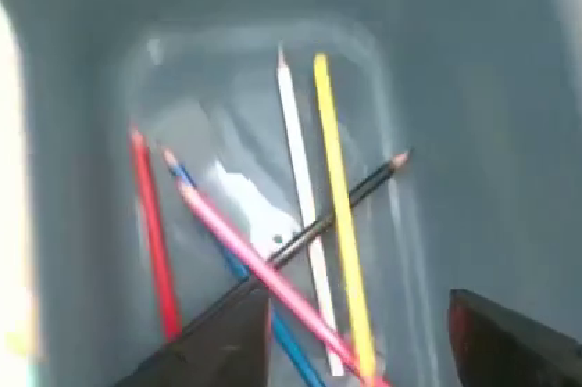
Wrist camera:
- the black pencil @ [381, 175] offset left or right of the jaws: Right 2.4 cm.
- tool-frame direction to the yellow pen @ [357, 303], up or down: Down.
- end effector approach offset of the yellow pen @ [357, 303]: 10.1 cm.
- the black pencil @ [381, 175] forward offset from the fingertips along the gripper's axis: 13.9 cm.
